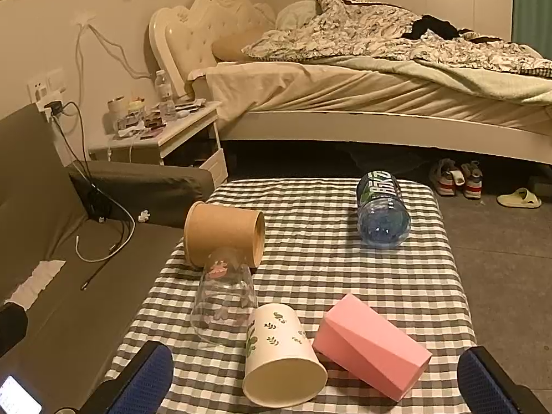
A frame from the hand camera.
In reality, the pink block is 5.7 centimeters wide.
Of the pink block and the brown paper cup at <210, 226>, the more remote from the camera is the brown paper cup.
